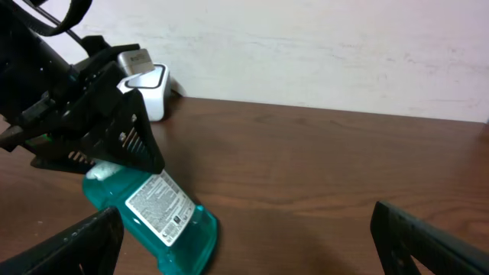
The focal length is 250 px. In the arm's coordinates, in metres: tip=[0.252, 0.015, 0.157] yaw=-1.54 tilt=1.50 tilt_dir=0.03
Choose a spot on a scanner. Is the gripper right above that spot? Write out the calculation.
Scanner: at (149, 88)
Where the gripper would land: below the image
Gap right in the image ≈ -0.179 m
Gap up in the image ≈ 0.393 m
Image right, in the arm's axes = (cos(yaw), sin(yaw)) = (cos(-1.54), sin(-1.54)) = (0.031, -1.000)
Image up, in the arm's axes = (-sin(yaw), cos(yaw)) = (1.000, 0.031)
Move = gap right * image right + gap up * image up = -0.179 * (0.031, -1.000) + 0.393 * (1.000, 0.031) = (0.387, 0.191) m
Target = tip + move = (0.252, 0.015) + (0.387, 0.191) = (0.639, 0.206) m
Length of the move = sqrt(0.387^2 + 0.191^2) = 0.432 m
Lined up (within 0.02 m)? 0.432 >= 0.02, so no
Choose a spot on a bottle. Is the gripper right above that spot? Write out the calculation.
Bottle: at (179, 230)
Where the gripper would land: below the image
Gap right in the image ≈ -0.052 m
Gap up in the image ≈ 0.087 m
Image right, in the arm's axes = (cos(yaw), sin(yaw)) = (cos(-1.54), sin(-1.54)) = (0.031, -1.000)
Image up, in the arm's axes = (-sin(yaw), cos(yaw)) = (1.000, 0.031)
Move = gap right * image right + gap up * image up = -0.052 * (0.031, -1.000) + 0.087 * (1.000, 0.031) = (0.085, 0.055) m
Target = tip + move = (0.252, 0.015) + (0.085, 0.055) = (0.337, 0.070) m
Length of the move = sqrt(0.085^2 + 0.055^2) = 0.101 m
Lined up (within 0.02 m)? 0.101 >= 0.02, so no
